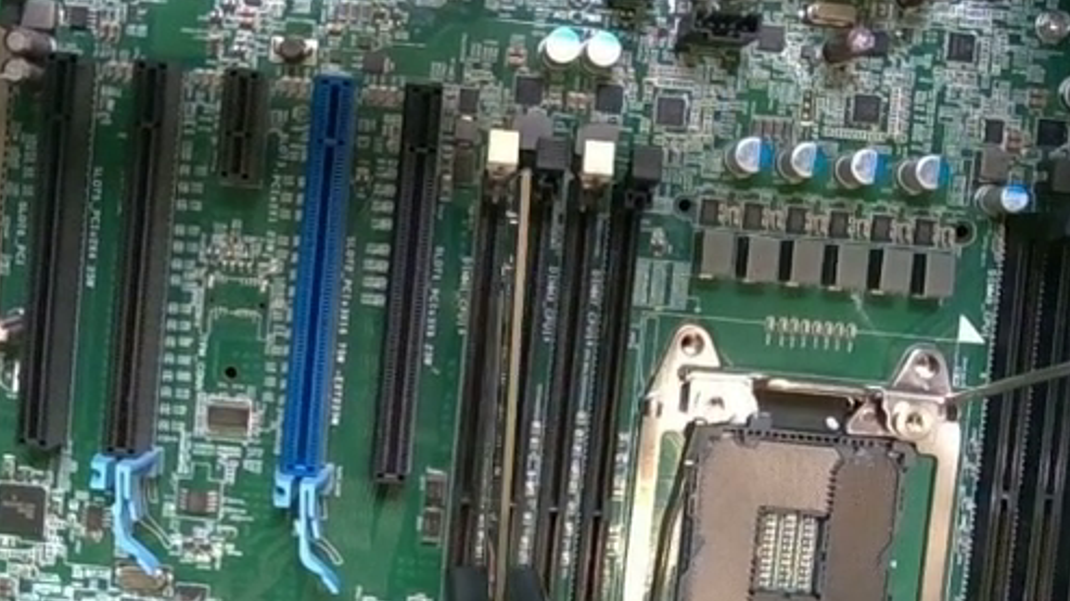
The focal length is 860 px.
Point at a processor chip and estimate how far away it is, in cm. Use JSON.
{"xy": [791, 517], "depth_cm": 20.3}
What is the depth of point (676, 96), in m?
0.202
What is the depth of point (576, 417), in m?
0.201
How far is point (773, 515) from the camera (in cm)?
20.3
